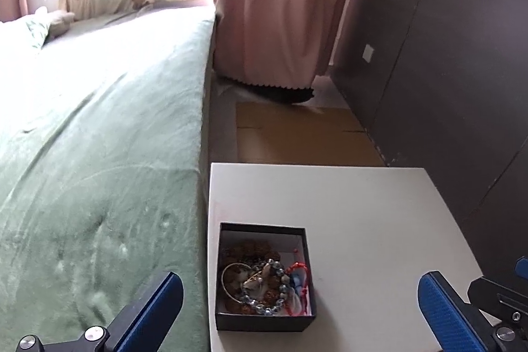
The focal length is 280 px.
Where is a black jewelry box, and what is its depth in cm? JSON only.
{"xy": [287, 241], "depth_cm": 34.8}
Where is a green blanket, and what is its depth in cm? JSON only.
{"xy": [72, 194], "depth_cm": 35.1}
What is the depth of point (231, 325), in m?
0.269
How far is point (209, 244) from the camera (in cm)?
35.9
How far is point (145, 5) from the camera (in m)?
1.171
